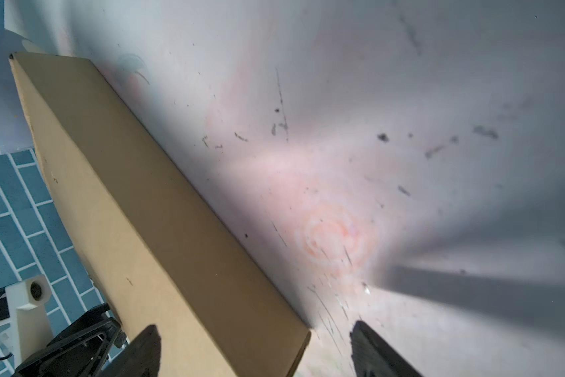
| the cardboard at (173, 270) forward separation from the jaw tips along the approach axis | 3.4 cm |
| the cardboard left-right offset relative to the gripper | 4.2 cm left |
